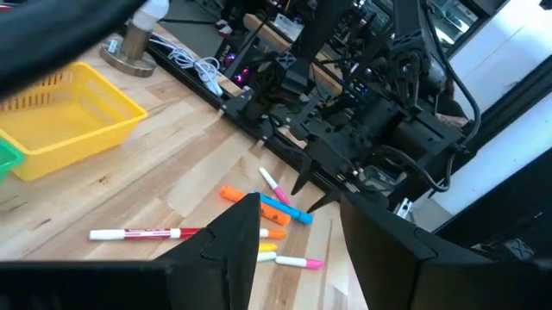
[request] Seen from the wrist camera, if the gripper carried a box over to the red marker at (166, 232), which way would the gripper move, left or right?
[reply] left
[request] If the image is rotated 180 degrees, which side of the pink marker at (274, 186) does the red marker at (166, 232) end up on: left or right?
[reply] right
